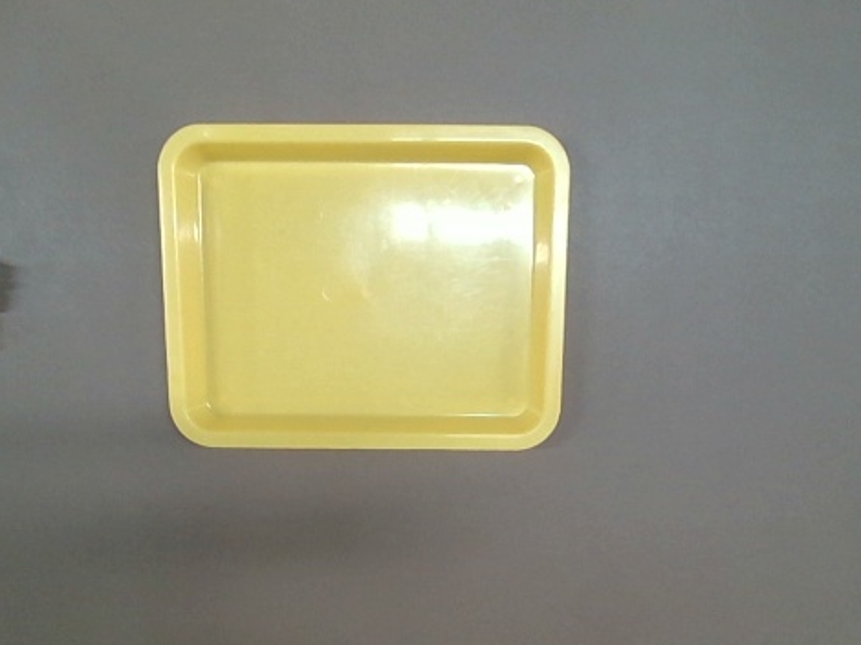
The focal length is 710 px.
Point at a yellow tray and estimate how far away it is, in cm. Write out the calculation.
Pixel: (365, 277)
Endpoints: (165, 286), (563, 286)
Size in pixels = 563 − 165 = 398 px
Actual size ≈ 33.0 cm
Depth = focal length × actual size ÷ size in pixels = 710 × 33.0 ÷ 398 = 58.9 cm
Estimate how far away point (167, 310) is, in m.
0.59
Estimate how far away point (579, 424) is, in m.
0.63
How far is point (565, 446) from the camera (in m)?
0.63
